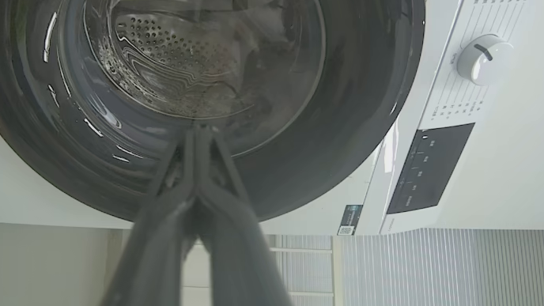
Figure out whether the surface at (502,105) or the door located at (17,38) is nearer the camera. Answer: the door located at (17,38)
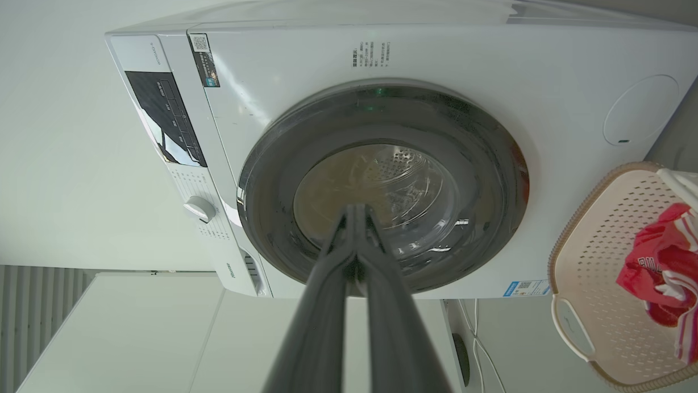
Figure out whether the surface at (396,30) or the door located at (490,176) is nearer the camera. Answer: the surface at (396,30)
